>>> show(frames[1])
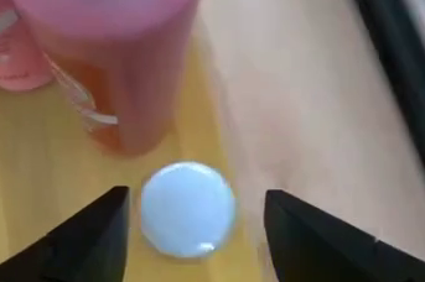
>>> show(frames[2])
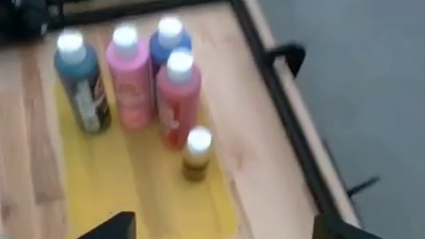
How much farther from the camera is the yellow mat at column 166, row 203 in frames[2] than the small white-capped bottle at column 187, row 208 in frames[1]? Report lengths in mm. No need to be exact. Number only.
404
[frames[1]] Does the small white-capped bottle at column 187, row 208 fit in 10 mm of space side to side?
No.
